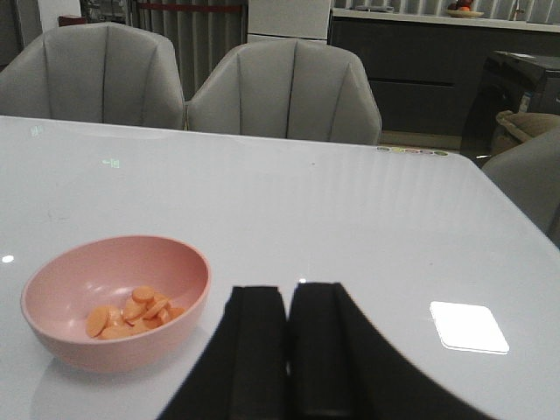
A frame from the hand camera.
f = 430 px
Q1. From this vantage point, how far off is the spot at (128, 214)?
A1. around 55.5 centimeters

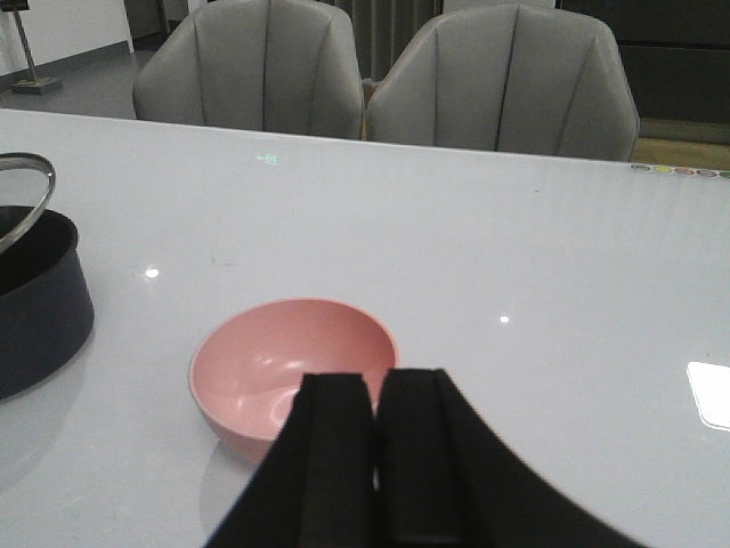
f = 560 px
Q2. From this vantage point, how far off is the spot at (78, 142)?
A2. around 89.0 centimeters

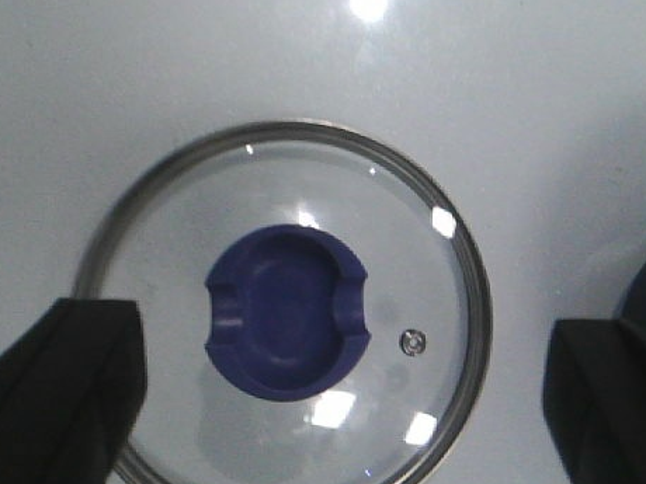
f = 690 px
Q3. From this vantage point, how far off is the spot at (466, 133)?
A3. around 31.9 centimeters

